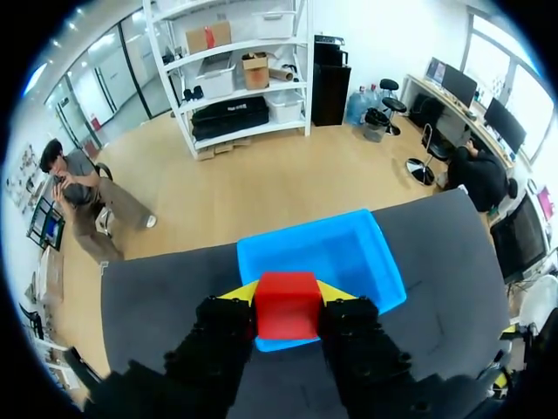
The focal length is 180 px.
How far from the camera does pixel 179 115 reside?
111.3cm

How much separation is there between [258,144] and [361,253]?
1.52m

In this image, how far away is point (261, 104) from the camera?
4.795ft

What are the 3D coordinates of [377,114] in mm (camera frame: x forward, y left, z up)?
(1486, -909, 991)

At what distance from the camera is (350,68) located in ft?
3.91

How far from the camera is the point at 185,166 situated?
1.51m

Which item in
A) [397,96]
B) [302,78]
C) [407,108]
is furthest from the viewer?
[407,108]

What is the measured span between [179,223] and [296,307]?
138.1cm

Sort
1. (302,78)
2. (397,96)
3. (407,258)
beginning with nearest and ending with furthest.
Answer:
(407,258) → (302,78) → (397,96)

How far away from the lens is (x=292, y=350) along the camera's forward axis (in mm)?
240

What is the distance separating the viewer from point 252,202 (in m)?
1.27

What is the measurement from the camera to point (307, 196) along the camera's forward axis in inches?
50.92

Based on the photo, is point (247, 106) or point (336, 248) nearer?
point (336, 248)

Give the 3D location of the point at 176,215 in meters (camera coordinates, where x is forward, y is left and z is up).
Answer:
(1.240, 0.858, -0.012)

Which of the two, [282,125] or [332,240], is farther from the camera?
[282,125]

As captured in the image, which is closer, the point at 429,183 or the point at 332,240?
the point at 332,240

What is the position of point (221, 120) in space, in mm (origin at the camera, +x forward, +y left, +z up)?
(1359, 568, 794)

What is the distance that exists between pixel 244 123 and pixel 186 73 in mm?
813

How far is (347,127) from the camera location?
1.76 m

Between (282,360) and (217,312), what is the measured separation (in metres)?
0.25

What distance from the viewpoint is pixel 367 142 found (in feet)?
5.38

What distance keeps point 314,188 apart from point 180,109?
48.16 inches

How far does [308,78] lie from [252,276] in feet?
4.87
